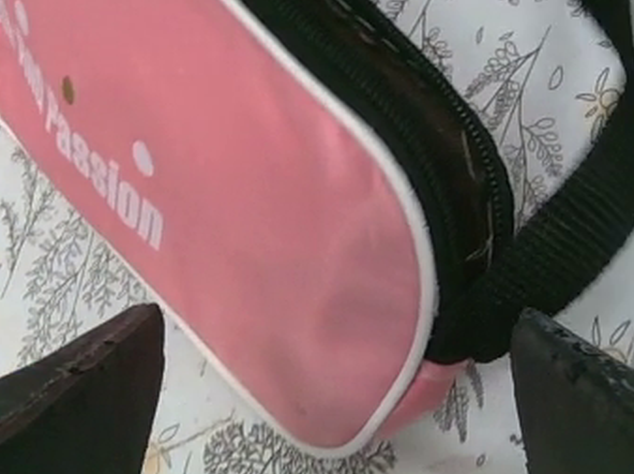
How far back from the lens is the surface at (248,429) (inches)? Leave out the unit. 9.0
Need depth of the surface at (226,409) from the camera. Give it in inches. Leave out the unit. 9.2
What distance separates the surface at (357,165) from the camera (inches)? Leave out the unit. 5.9
